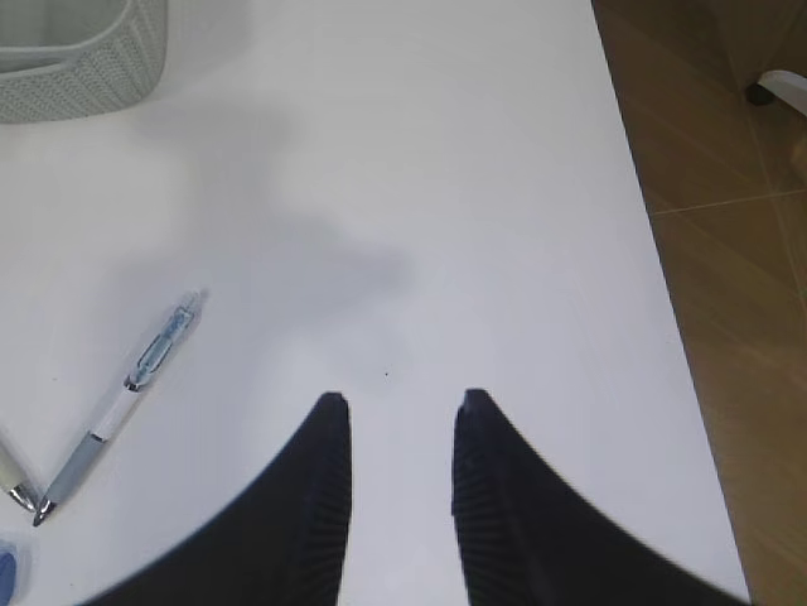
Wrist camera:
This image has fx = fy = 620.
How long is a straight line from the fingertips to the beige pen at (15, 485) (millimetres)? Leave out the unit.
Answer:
313
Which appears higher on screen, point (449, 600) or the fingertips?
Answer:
the fingertips
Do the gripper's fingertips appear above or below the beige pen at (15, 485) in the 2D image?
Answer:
above
